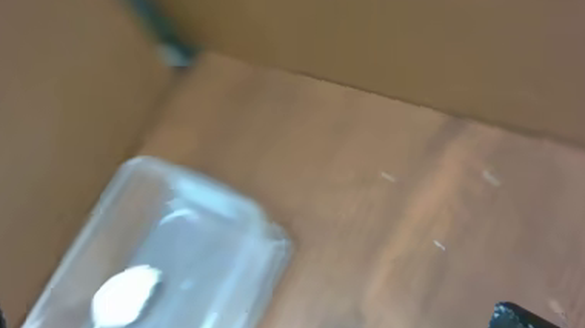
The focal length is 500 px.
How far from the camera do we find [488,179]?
0.56 m

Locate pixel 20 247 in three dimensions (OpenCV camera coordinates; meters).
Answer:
(-0.331, 0.102, 0.581)

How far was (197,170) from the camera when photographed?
65.4cm

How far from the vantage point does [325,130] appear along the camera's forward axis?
63.1cm

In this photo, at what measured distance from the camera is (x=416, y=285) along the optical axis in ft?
1.72

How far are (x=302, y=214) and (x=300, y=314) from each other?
0.11 m

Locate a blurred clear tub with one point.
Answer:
(236, 251)

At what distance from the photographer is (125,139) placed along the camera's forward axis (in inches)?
27.14

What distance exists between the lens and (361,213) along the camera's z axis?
57.3 cm

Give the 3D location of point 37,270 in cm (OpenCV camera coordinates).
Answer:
(-32.8, 13.7, 61.8)

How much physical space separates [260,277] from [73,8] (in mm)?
371

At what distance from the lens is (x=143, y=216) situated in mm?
602

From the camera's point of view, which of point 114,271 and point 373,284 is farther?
point 114,271

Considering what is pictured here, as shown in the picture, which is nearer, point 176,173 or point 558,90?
point 558,90

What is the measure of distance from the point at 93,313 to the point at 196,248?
0.14 meters

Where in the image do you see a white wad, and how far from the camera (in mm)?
[127, 297], 560 mm

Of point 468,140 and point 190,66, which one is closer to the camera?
point 468,140

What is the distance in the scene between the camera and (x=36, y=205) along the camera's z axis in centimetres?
58.2

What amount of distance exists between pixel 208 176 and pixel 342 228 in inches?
7.47
